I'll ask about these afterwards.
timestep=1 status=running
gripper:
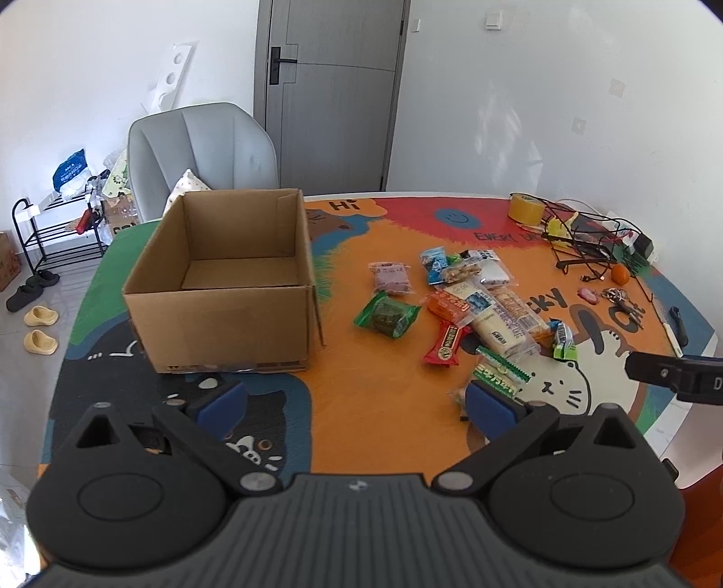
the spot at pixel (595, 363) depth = 0.341 metres.
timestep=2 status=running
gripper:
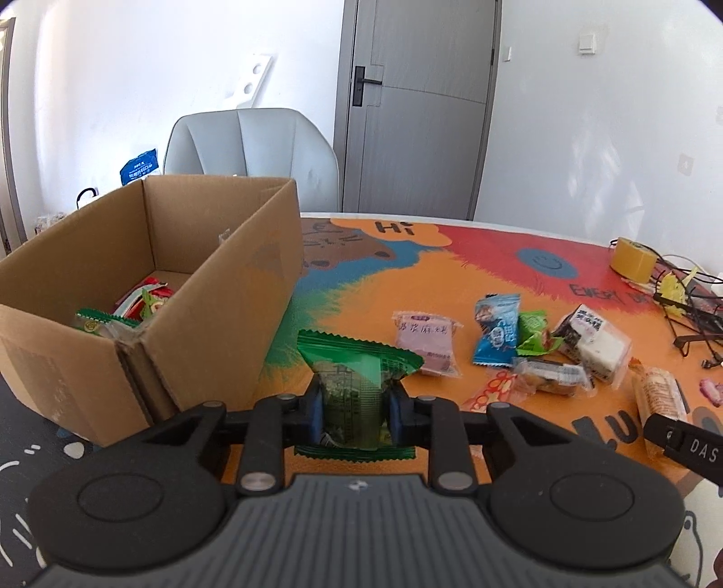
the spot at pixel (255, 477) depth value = 0.060 metres.
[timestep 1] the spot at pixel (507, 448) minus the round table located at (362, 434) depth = -0.189 metres.
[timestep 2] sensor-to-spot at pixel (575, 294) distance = 0.339 metres.
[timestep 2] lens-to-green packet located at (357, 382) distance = 0.126 metres.
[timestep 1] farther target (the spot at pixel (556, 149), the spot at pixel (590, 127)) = The spot at pixel (556, 149).
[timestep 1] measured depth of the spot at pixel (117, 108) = 1.261 metres.
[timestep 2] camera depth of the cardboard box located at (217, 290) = 0.130 metres.
